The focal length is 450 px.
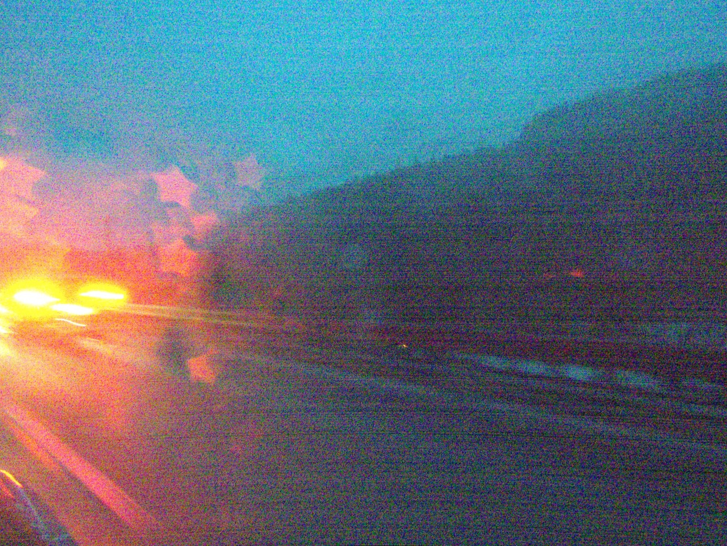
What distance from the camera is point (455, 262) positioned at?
6124 cm

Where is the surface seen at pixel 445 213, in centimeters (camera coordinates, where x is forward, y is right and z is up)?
(5580, 1023, 716)

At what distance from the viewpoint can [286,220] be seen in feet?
9.44

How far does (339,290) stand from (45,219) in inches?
1098

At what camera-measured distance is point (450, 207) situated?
198 feet

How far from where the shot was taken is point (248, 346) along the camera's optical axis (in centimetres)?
2504

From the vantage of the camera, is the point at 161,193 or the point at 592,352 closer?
the point at 161,193

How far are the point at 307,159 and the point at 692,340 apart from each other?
13.6ft

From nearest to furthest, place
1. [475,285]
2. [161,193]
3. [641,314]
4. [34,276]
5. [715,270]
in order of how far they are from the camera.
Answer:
[161,193] → [34,276] → [641,314] → [475,285] → [715,270]

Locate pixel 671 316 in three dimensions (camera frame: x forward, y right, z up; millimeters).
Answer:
(18603, 13063, -1794)

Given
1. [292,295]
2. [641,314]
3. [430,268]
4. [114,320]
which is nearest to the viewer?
[114,320]

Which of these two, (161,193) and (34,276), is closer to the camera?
(161,193)

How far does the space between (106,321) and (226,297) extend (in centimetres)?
3310

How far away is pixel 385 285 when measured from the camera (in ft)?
91.3

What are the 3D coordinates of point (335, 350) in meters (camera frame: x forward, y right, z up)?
(22.41, -1.36, -3.71)

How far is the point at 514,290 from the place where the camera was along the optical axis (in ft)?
77.6

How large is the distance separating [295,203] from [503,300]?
2136 cm

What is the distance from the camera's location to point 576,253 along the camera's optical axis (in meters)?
51.4

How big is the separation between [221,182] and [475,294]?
21.4 m

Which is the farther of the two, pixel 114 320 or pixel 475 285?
pixel 475 285

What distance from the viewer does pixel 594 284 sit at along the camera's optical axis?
22438 mm

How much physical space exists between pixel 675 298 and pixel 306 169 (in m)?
20.9

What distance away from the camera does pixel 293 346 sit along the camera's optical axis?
24.3 meters
